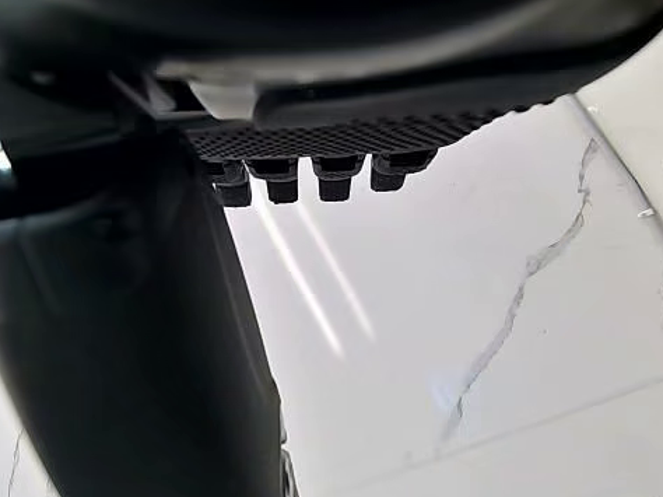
Operator: Along the viewing direction, how far away is pixel (x=258, y=230) in inches?
Robot: 23.5 inches
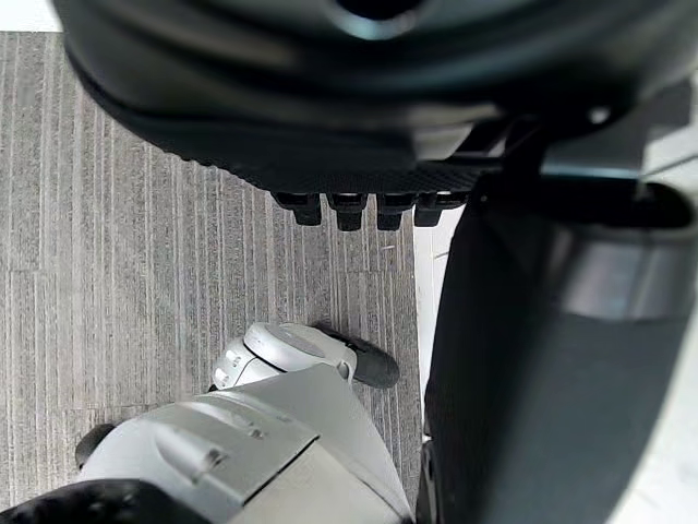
Operator: Along the viewing direction, how far away is pixel (x=678, y=182) in inches?
Robot: 7.4 inches
